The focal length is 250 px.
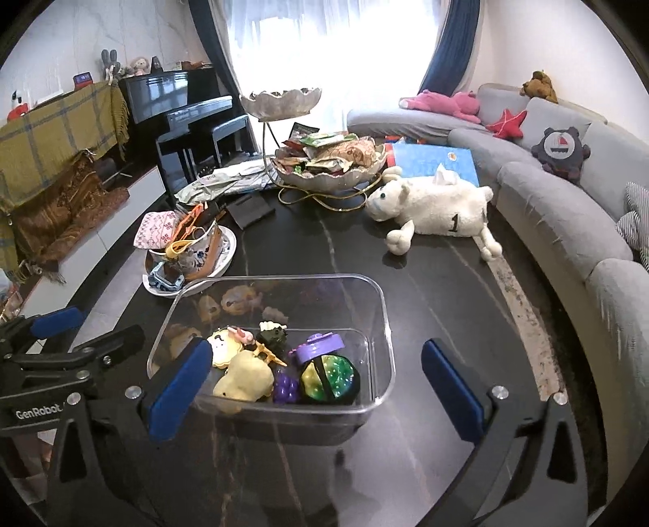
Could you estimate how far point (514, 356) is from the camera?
0.25 metres

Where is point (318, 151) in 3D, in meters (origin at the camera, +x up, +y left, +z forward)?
(0.265, -0.002, 0.543)

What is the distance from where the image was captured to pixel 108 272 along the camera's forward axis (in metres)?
1.09

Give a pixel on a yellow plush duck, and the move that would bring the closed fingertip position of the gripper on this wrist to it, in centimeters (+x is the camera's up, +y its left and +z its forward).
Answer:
(243,381), offset (-8.6, 7.8, 10.3)

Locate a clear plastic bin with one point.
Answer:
(381, 308)

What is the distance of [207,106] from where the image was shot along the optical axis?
1.61 meters

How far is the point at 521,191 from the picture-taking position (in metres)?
0.74

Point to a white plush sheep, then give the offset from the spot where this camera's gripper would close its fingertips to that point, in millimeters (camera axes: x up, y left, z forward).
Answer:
(434, 211), offset (138, -224, 306)

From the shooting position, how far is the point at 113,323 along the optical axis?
86.5 centimetres

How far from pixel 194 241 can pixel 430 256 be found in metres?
0.42

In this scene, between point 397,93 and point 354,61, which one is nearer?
point 354,61

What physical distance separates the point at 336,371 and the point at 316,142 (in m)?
0.49

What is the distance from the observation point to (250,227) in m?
0.55

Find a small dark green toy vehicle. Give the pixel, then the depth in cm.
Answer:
(273, 335), 28.9 cm

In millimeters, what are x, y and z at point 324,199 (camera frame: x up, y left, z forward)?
(163, -18, 615)

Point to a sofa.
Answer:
(568,203)

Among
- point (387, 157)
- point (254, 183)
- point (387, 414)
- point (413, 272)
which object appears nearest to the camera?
point (387, 414)

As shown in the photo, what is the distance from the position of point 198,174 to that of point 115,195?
1.14 metres

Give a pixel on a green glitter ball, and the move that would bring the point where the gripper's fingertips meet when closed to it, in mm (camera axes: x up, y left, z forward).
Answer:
(329, 379), offset (-72, -11, 88)

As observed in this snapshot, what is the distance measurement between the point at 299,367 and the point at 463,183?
0.47 metres

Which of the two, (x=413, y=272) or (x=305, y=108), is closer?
(x=413, y=272)

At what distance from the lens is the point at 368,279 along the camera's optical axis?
26.6 cm

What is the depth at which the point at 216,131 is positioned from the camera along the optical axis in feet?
5.59
